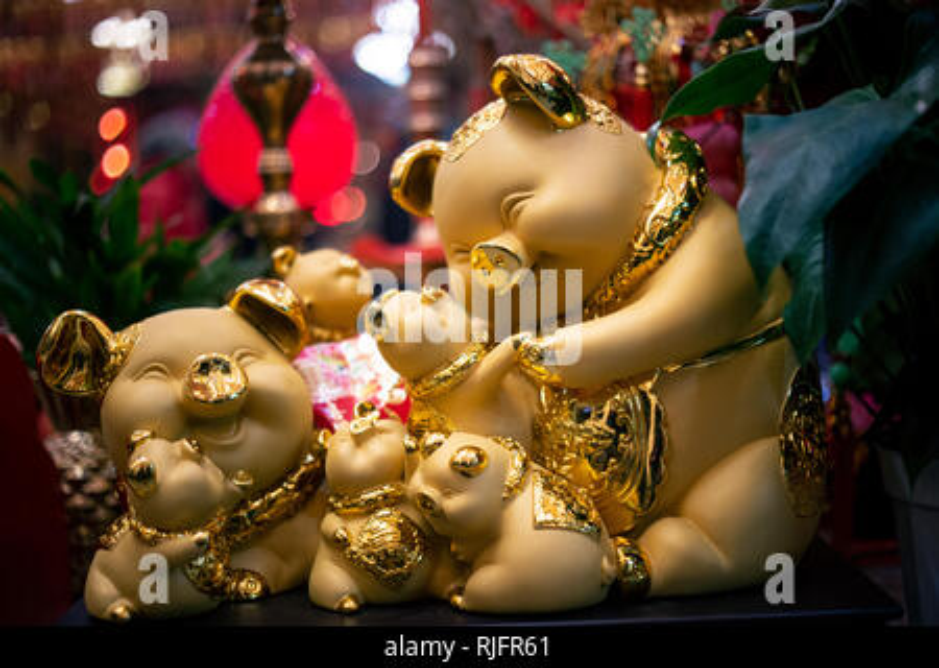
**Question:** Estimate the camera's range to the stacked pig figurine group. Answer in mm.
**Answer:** 673

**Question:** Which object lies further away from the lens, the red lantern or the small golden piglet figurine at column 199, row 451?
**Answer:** red lantern

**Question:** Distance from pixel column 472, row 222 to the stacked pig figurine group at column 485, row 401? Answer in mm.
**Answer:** 81

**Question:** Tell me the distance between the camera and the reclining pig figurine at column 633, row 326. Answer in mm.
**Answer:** 657

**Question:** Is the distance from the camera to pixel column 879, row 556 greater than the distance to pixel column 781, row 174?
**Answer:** Yes

